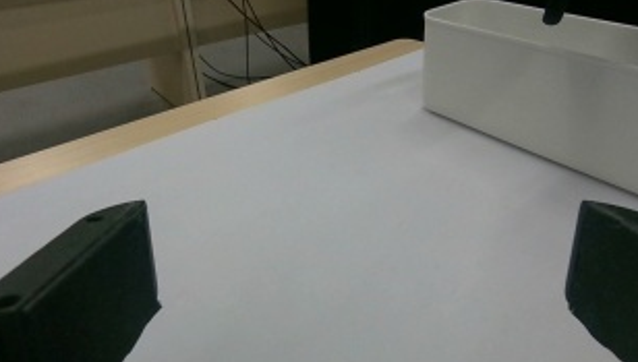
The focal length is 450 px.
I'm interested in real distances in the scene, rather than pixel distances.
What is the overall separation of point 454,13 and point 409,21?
3.094 ft

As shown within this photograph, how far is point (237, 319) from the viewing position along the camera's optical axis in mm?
251

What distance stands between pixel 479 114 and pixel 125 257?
15.05 inches

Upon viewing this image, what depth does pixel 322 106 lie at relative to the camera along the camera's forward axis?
1.573 feet

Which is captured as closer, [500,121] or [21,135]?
[500,121]

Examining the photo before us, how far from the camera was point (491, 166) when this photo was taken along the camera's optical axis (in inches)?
14.85

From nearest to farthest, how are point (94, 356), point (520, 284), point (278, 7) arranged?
point (94, 356) < point (520, 284) < point (278, 7)

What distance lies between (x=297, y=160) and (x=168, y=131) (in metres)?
0.167

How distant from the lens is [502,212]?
0.326m

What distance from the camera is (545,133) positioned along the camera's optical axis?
366 mm

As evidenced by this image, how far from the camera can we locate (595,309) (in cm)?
8.6

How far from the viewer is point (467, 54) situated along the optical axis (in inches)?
15.34

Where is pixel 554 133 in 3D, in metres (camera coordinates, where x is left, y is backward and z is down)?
(-0.190, -0.360, -0.039)

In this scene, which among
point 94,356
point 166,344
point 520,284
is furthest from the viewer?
point 520,284

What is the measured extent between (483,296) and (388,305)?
57 mm

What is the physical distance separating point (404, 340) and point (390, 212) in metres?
0.110

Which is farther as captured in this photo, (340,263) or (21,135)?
(21,135)

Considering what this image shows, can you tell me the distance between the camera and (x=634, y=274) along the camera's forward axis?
0.249 ft

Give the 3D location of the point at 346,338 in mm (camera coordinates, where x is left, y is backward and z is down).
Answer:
(-15, -239, 84)

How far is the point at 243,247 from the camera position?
30.0 cm

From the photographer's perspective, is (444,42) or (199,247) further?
(444,42)

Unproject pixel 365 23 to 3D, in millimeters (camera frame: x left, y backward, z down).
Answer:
(-149, -1437, -502)

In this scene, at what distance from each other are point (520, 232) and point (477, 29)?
0.175m
